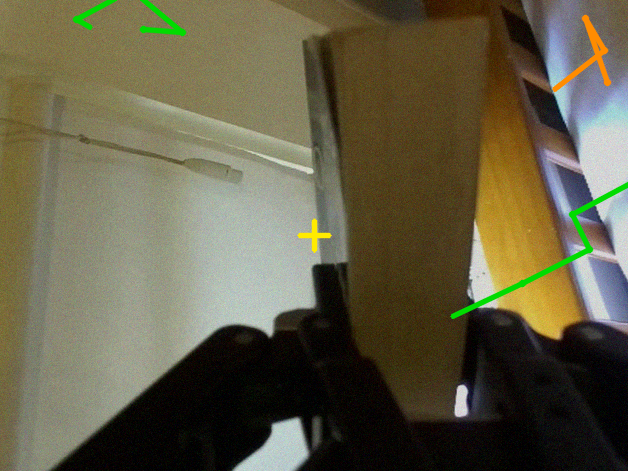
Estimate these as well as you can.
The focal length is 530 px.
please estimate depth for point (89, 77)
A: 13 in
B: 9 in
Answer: A
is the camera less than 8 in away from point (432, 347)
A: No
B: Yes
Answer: B
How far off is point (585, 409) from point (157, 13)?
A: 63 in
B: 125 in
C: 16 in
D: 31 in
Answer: C
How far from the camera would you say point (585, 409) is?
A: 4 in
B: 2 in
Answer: A
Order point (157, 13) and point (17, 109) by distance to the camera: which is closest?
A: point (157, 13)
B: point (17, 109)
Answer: B
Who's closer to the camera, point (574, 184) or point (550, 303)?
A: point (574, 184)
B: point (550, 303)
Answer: B
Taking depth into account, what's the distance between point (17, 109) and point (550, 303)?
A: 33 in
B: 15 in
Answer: B
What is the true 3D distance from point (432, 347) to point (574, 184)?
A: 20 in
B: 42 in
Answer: A
